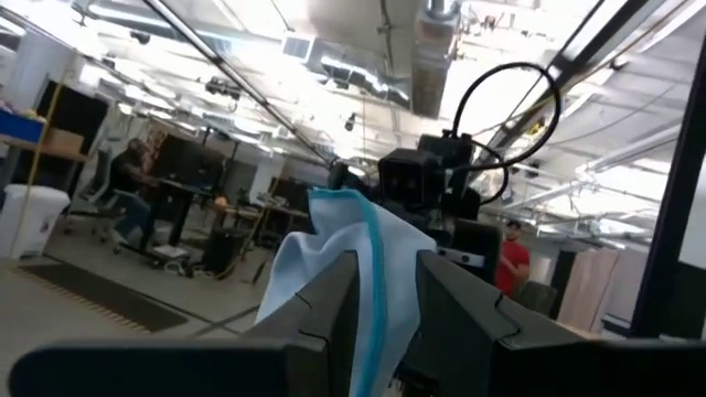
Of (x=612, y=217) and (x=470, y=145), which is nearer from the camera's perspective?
(x=470, y=145)

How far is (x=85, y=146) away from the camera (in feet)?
11.590

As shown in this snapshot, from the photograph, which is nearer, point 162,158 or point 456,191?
point 456,191

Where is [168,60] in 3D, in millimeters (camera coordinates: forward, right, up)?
(4911, -2604, 1968)

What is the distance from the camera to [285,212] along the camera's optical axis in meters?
5.517

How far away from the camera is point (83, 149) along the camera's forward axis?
349.7 cm

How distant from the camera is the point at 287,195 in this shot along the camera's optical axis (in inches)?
217.52

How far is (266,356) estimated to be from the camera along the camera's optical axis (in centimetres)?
3.5

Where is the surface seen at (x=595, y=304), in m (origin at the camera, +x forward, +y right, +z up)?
(3.698, 2.498, -1.075)

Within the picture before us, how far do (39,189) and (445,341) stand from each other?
164.96 inches

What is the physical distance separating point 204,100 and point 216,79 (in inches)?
14.68

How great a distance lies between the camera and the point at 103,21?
4.333 meters

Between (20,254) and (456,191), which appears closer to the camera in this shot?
(456,191)

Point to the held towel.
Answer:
(330,254)

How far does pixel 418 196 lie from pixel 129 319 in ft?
9.927

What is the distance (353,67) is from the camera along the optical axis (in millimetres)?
3958

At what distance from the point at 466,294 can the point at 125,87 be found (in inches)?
239.26

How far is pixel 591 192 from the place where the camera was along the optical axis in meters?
4.558
